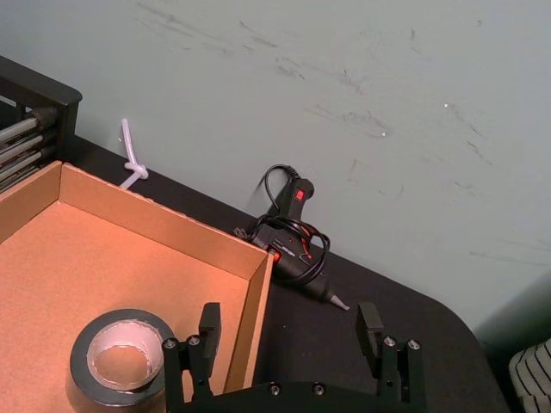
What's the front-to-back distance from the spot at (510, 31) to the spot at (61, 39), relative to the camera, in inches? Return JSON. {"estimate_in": 1.9}
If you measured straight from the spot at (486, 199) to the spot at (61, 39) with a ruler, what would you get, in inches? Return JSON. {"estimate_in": 18.9}
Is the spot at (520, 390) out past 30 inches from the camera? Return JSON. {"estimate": false}
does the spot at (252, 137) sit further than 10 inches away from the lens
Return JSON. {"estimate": true}
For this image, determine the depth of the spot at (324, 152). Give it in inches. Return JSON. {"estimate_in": 14.4}
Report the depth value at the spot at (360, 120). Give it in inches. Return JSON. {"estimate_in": 13.5}
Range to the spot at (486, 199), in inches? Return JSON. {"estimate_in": 14.8}
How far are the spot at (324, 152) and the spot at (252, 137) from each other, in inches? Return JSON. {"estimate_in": 3.1}
